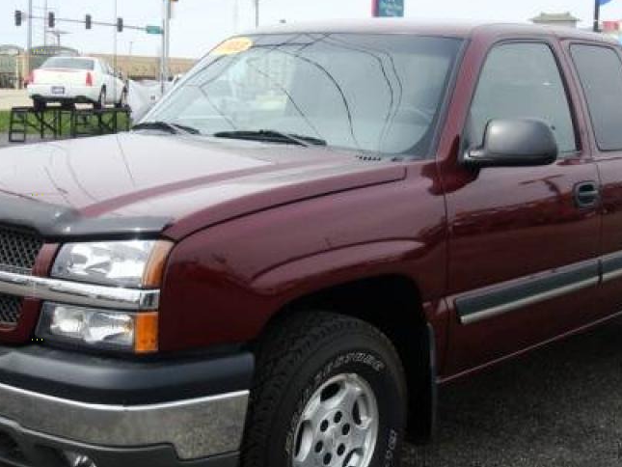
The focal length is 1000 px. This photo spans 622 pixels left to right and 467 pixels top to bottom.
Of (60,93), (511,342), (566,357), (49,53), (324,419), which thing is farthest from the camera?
(49,53)

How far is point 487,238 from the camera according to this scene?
3892mm

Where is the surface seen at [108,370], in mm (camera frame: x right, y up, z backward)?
(-565, -383, -2803)

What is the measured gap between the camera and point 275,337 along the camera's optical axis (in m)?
3.19

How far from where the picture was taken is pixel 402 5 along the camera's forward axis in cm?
2264

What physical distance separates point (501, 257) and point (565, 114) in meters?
1.00

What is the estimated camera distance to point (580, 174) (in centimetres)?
448

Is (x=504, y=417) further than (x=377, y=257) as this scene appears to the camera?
Yes

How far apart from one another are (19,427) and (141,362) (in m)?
0.41

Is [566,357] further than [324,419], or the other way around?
[566,357]

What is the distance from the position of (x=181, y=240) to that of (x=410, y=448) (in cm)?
192

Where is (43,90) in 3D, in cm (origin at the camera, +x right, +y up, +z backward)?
(-763, 409, -2868)

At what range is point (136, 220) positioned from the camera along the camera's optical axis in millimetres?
2898

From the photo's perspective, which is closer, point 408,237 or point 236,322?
point 236,322

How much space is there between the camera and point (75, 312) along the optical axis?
9.53 feet

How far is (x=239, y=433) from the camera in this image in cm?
297

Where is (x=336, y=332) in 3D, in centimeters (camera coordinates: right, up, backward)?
(8, -32, -326)

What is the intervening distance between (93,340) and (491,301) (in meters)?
1.72

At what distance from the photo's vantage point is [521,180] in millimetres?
4102

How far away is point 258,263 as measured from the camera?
3.04m

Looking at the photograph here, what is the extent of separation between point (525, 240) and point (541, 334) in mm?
504

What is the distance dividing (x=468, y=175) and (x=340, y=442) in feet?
3.76

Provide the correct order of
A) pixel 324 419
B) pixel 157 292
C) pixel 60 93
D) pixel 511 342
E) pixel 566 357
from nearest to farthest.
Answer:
pixel 157 292 → pixel 324 419 → pixel 511 342 → pixel 566 357 → pixel 60 93
